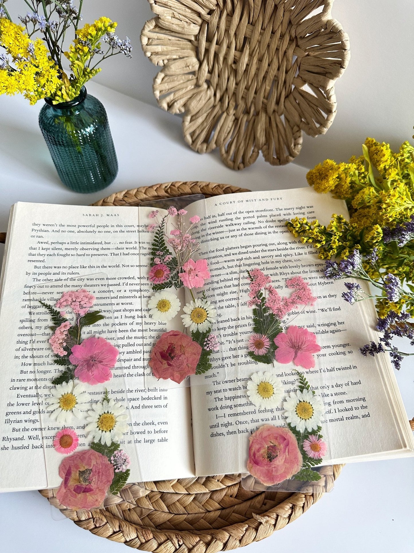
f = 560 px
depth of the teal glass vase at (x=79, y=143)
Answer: The depth is 18.9 inches.
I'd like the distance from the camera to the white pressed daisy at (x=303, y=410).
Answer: It's 16.1 inches away.
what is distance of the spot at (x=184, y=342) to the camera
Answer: Around 16.9 inches.
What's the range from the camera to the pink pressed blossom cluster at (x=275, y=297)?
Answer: 17.4 inches from the camera.
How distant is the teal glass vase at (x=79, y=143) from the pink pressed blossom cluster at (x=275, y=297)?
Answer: I get 8.3 inches.
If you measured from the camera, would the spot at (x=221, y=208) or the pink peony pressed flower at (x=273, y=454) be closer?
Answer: Closer: the pink peony pressed flower at (x=273, y=454)
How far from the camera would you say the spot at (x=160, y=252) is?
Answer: It's roughly 18.3 inches from the lens.
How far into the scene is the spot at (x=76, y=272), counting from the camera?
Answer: About 17.8 inches from the camera.
